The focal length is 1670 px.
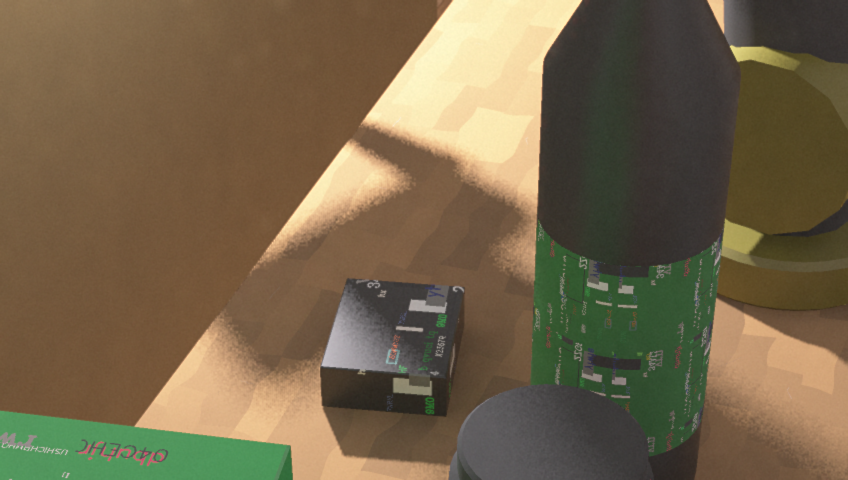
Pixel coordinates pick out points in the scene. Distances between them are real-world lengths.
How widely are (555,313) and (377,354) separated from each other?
5.81 inches

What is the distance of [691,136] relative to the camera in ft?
2.36

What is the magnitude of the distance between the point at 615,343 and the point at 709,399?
15.9cm

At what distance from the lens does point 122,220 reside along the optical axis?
56.57 inches

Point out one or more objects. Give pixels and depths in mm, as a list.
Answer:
- box [393,347]: 911 mm

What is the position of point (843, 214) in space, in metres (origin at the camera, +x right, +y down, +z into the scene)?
(0.248, -0.015, 0.989)

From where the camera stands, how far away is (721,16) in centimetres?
129.9

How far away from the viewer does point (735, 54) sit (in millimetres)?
933

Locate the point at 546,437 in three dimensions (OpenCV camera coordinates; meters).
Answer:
(0.052, 0.084, 0.711)

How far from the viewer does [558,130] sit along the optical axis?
2.421 feet

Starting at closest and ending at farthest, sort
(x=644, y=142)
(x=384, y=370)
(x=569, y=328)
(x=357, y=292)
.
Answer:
(x=644, y=142) < (x=569, y=328) < (x=384, y=370) < (x=357, y=292)

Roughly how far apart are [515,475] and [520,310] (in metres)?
0.30

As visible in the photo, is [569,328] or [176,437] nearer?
[176,437]

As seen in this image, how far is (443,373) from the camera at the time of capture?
2.928 ft

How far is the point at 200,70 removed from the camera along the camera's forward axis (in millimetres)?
1532

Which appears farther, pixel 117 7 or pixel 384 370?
pixel 117 7

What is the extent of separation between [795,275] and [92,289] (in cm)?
66.3

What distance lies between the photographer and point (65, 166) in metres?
1.32
